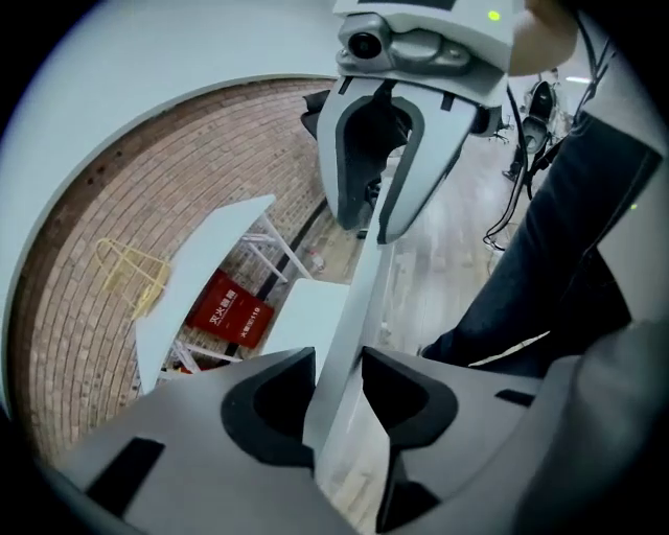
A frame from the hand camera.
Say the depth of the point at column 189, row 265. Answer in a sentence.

The camera is 47.5 cm from the point at column 189, row 265.

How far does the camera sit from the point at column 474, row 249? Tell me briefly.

92.3 cm from the camera.

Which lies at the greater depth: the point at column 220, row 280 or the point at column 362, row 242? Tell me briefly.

Probably the point at column 362, row 242.

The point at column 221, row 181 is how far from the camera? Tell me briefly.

Around 78.9 cm.

